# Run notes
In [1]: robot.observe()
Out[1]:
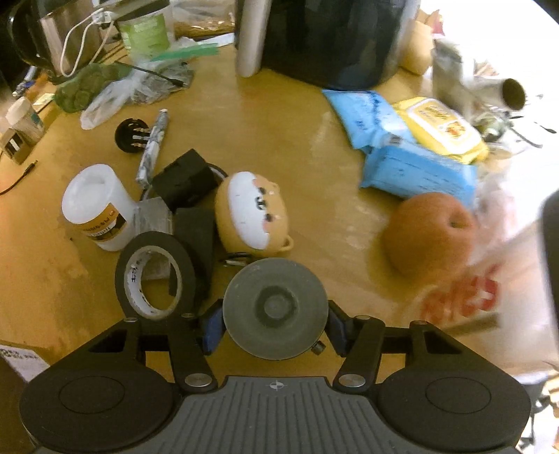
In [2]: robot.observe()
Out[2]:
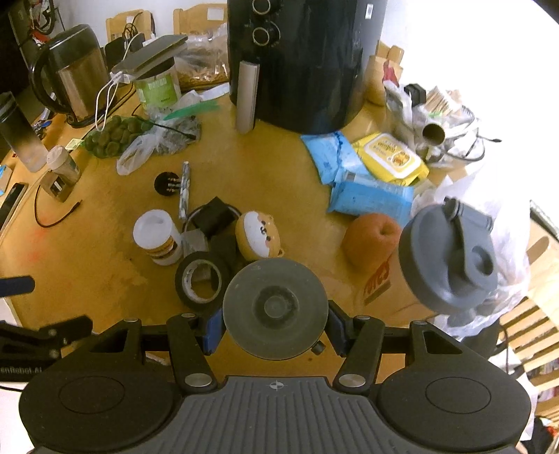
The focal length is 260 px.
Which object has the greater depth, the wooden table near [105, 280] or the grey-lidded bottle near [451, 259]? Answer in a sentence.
That would be the wooden table.
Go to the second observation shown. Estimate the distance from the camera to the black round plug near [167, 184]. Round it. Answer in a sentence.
It's roughly 15 inches from the lens.
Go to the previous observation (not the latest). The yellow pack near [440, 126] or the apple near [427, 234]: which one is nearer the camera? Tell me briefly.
The apple, I think.
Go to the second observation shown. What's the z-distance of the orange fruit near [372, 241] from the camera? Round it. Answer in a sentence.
I'd estimate 12 inches.
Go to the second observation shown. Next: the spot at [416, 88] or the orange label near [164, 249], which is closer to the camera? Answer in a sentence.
The orange label near [164, 249] sits closer.
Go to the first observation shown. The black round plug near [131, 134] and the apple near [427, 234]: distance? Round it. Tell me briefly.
Just about 12 inches.
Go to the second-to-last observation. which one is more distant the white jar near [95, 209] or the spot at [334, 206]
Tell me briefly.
Farther: the spot at [334, 206]
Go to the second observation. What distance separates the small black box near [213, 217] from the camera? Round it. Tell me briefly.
Roughly 13 inches.
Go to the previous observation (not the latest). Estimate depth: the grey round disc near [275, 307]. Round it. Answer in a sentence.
That's 5 inches.
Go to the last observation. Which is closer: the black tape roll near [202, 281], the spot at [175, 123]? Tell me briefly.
Should be the black tape roll near [202, 281].
